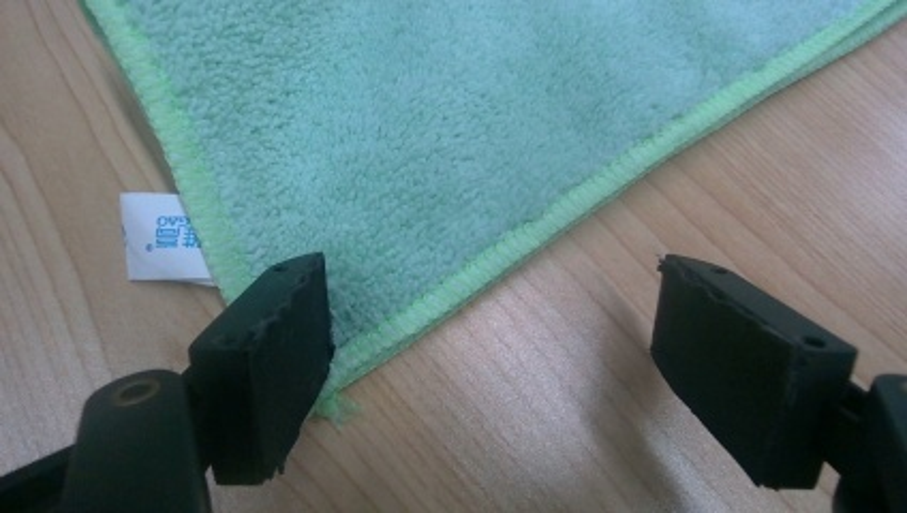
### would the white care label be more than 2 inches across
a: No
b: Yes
a

